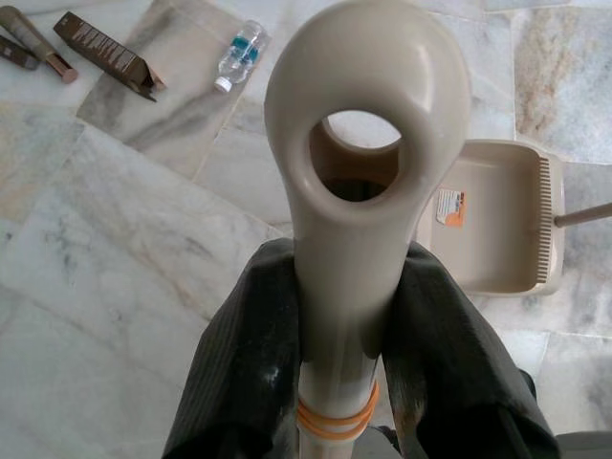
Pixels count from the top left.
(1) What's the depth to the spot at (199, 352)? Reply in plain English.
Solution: The camera depth at the spot at (199, 352) is 6.1 cm.
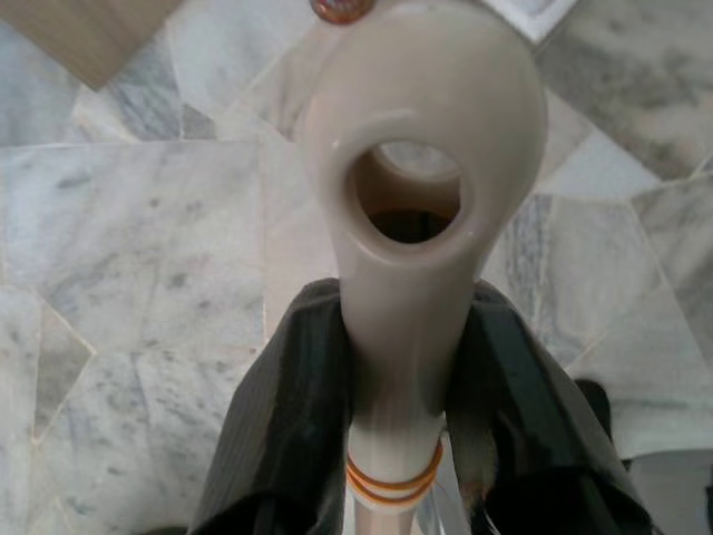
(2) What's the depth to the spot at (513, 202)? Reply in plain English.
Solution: The camera depth at the spot at (513, 202) is 6.1 cm.
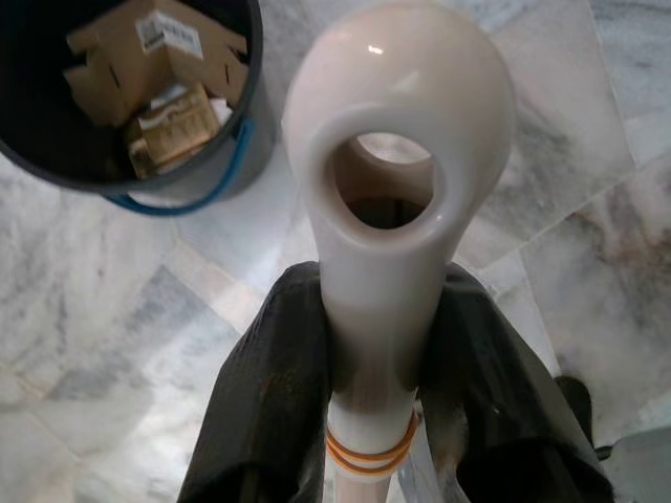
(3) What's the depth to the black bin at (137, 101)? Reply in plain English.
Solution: The camera depth at the black bin at (137, 101) is 60.9 cm.
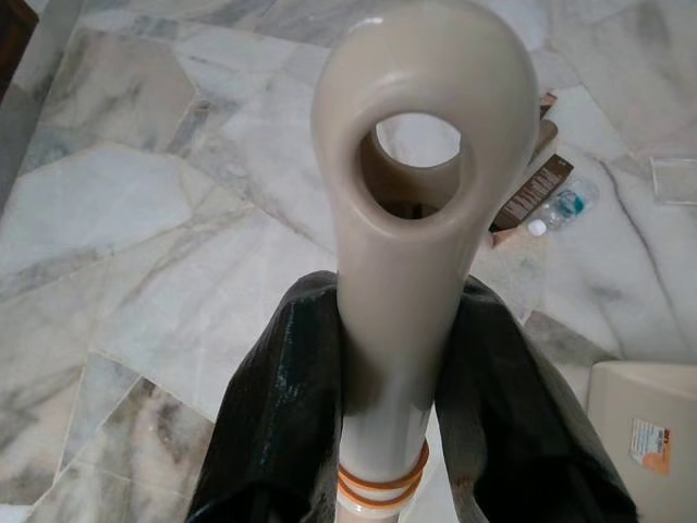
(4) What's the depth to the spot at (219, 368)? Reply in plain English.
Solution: The camera depth at the spot at (219, 368) is 75.9 cm.
